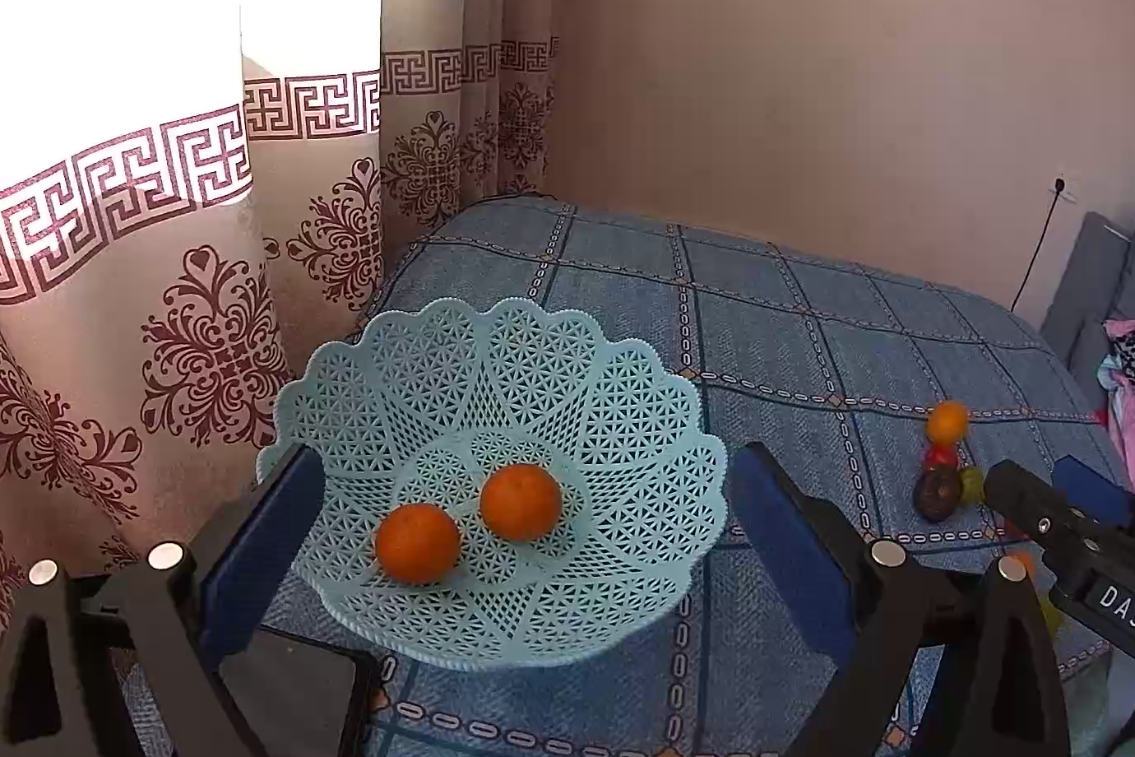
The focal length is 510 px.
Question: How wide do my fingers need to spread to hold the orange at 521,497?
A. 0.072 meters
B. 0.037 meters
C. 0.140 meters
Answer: B. 0.037 meters

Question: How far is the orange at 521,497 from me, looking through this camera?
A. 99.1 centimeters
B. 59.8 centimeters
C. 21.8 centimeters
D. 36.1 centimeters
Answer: C. 21.8 centimeters

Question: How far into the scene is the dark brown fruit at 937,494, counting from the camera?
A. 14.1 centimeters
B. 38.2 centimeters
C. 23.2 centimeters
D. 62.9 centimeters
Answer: C. 23.2 centimeters

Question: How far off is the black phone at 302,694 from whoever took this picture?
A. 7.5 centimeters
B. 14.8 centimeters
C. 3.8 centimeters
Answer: B. 14.8 centimeters

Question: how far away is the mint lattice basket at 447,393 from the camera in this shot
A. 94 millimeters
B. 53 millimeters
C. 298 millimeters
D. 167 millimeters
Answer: C. 298 millimeters

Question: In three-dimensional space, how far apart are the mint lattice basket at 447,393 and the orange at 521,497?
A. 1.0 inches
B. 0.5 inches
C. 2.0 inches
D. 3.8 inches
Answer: D. 3.8 inches

